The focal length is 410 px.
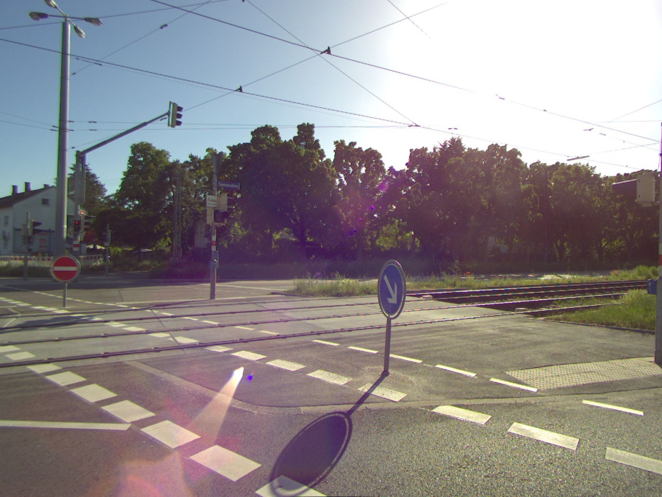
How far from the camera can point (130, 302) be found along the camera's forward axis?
10697 millimetres

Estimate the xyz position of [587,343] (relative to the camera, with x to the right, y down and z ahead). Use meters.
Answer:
(4.13, 1.47, 6.51)

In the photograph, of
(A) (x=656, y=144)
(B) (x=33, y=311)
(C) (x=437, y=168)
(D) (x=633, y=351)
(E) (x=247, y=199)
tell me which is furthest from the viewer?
(C) (x=437, y=168)

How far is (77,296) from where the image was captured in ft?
41.0

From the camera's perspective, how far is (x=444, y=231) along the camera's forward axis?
6002cm

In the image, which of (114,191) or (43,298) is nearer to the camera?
(43,298)

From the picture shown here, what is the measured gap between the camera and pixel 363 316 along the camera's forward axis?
8.69m

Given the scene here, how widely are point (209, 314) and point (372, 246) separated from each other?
141 ft

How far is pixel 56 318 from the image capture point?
8.34 meters

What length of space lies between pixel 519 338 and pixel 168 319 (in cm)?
664

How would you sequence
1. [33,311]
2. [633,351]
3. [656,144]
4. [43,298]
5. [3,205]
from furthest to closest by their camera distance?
1. [3,205]
2. [43,298]
3. [33,311]
4. [633,351]
5. [656,144]

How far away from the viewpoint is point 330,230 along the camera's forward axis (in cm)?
4935

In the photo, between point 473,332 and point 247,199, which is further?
point 247,199

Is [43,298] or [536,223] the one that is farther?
[536,223]

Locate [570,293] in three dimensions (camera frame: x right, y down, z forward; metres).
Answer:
(9.09, 1.62, 15.36)

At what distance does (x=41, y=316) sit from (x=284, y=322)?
5079mm

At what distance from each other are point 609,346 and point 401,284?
4116mm

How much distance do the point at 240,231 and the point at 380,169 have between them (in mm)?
18029

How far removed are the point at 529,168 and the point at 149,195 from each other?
191 ft

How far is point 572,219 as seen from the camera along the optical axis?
46116mm

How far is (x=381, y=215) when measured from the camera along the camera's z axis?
45.3m

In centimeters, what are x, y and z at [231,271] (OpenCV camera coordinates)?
(-676, 147, 2783)

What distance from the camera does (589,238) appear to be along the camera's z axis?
6160cm
